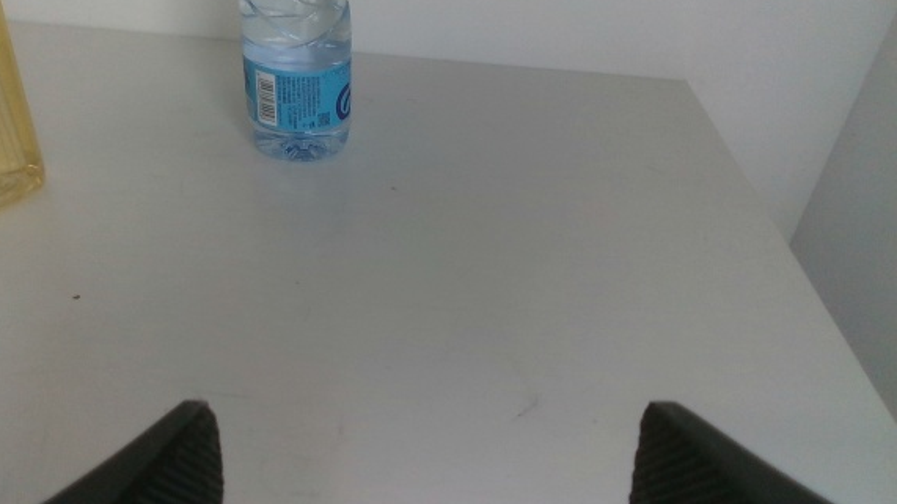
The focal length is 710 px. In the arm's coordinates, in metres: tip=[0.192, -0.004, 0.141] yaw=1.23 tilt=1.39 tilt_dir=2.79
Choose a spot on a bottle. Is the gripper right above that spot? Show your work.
Bottle: at (294, 7)
Going straight down, the gripper lands: below the image
Offset right in the image ≈ -0.062 m
Offset up in the image ≈ 0.334 m
Image right, in the arm's axes = (cos(yaw), sin(yaw)) = (cos(1.23), sin(1.23)) = (0.334, 0.942)
Image up, in the arm's axes = (-sin(yaw), cos(yaw)) = (-0.942, 0.334)
Move = offset right × image right + offset up × image up = -0.062 × (0.334, 0.942) + 0.334 × (-0.942, 0.334) = (-0.335, 0.053) m
New position = tip + move = (0.192, -0.004) + (-0.335, 0.053) = (-0.143, 0.049) m
Distance to move = √((-0.335)² + 0.053²) = 0.339 m
Lined up (within 0.02 m)? 0.339 ≥ 0.02, so no
